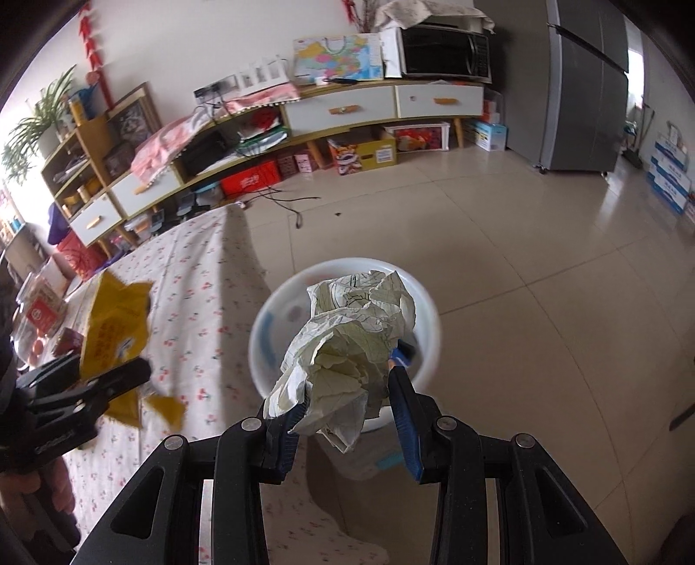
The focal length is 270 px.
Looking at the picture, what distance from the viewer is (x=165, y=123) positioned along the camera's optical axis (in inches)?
34.57

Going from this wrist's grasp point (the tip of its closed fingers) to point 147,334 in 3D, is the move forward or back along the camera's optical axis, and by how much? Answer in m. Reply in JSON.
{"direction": "forward", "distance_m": 0.032}

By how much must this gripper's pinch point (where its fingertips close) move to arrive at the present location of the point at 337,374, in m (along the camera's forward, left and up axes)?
(-0.036, 0.005, 0.012)

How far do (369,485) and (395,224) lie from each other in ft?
2.349

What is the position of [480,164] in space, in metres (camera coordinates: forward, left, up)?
(1.031, -0.622, 0.673)

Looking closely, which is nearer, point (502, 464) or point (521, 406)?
point (502, 464)

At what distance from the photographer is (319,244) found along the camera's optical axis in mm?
807

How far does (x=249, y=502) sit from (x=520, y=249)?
857mm

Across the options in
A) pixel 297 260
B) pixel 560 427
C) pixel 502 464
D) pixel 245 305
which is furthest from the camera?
pixel 297 260

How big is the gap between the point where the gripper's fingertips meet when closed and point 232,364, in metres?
0.162

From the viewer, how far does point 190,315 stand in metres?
0.282

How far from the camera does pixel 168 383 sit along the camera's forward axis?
0.739 ft

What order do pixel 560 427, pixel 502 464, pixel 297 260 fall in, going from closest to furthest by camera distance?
pixel 502 464 → pixel 560 427 → pixel 297 260

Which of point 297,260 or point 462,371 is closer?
point 462,371

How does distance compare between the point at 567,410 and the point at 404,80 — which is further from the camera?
the point at 404,80

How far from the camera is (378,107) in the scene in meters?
0.916

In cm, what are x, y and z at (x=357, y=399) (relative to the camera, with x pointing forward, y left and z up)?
(9.6, -0.3, -3.5)

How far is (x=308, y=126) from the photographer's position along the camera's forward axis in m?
0.930

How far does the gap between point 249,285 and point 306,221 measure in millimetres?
583

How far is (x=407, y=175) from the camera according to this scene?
3.307ft

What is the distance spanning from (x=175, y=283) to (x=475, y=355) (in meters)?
0.566

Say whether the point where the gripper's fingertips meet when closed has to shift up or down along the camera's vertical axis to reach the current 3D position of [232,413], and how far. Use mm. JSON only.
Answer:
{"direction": "down", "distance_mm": 57}

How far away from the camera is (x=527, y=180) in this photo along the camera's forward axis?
0.916 metres

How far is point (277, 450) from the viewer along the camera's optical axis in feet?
0.231

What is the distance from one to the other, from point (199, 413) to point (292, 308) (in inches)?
6.20

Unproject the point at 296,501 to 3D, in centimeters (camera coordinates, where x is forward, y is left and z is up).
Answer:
(25.4, 6.4, -23.3)

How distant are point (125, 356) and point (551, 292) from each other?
2.728ft
